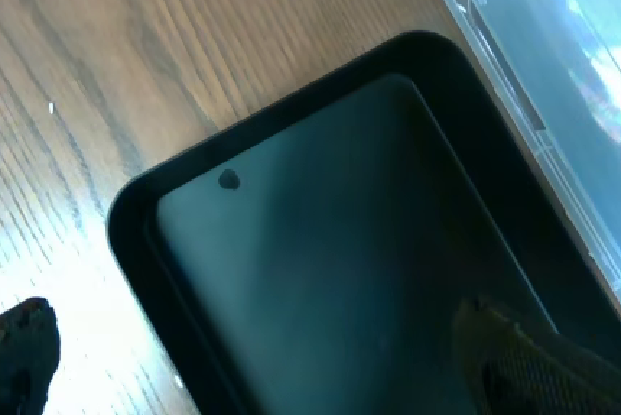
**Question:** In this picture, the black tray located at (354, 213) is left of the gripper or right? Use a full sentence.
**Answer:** The black tray located at (354, 213) is positioned to the gripper's right.

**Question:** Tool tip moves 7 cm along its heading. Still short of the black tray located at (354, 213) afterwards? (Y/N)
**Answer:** Y

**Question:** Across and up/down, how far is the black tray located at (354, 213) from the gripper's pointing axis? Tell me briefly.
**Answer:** Shift 5.5 cm to the right and 6.7 cm down.

